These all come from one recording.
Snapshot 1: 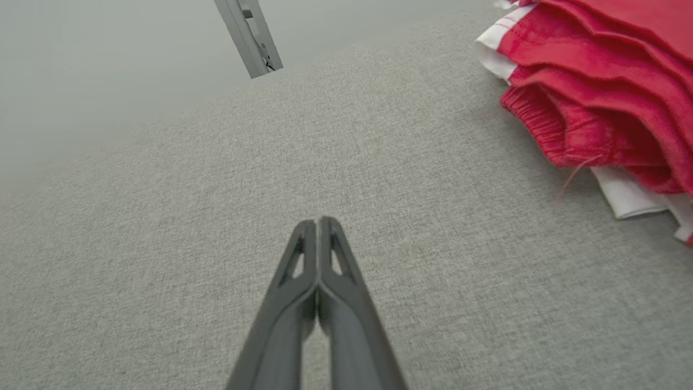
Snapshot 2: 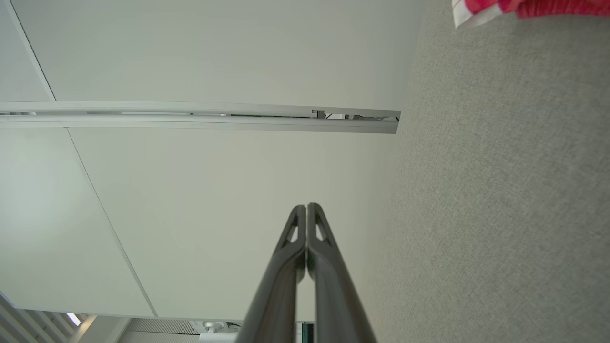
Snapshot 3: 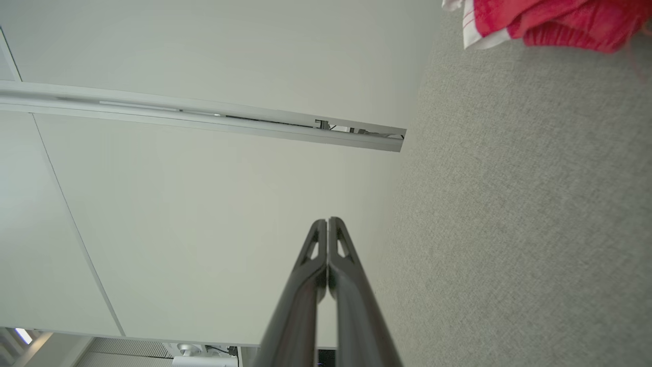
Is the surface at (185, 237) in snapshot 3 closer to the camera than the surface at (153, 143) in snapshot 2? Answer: Nope.
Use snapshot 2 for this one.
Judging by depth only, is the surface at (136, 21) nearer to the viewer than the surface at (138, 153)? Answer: Yep.
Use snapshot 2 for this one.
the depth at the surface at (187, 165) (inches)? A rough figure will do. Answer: 23 inches.
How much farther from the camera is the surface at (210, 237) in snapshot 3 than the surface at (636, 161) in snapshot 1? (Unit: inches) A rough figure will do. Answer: 25 inches.
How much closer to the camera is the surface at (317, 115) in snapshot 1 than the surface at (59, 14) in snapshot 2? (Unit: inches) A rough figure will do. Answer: 6 inches.
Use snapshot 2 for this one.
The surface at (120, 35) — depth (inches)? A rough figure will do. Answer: 17 inches.
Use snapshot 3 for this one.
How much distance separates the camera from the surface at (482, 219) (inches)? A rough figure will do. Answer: 7 inches.
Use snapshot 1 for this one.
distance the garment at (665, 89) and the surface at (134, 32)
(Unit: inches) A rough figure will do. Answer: 28 inches.
